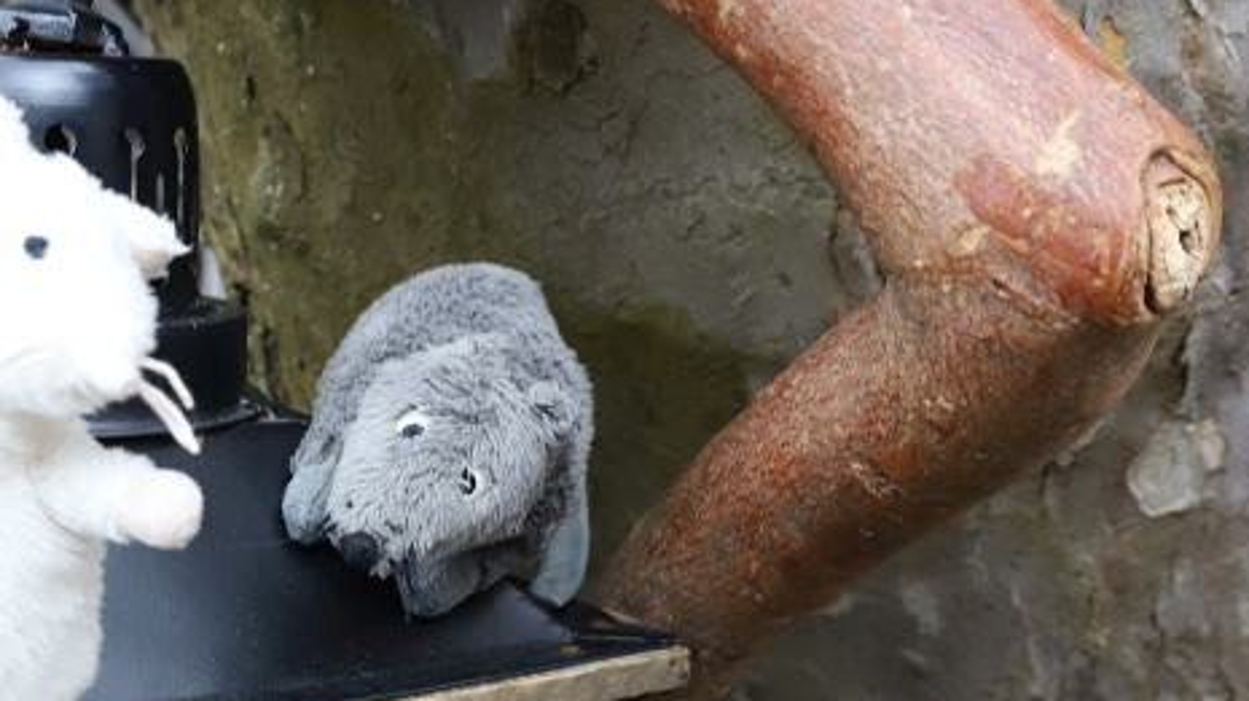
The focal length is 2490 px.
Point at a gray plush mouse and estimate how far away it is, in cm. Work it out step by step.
Pixel: (452, 444)
Endpoints: (433, 619), (466, 267)
Size in the image = √((466 - 433)² + (619 - 267)²) = 354 px
True size ≈ 6.5 cm
Depth = focal length × true size / size in the image = 2490 × 6.5 / 354 = 45.7 cm
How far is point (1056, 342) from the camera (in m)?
0.405
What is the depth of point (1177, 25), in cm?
51.7
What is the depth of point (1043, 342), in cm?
40.5
